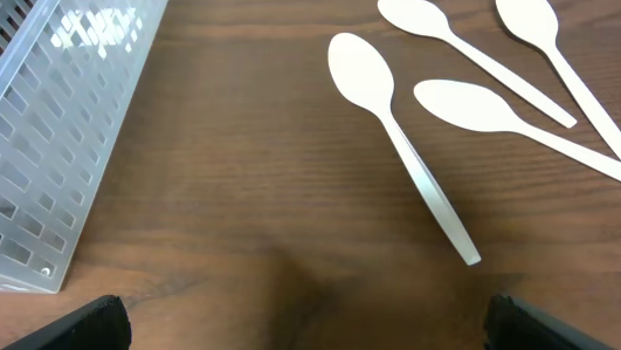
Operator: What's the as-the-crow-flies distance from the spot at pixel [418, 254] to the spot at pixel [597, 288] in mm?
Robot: 83 millimeters
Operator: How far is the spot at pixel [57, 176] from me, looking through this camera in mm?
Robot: 189 millimeters
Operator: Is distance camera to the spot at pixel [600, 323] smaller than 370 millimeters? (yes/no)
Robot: yes
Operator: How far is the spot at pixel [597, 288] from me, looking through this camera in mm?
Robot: 181 millimeters
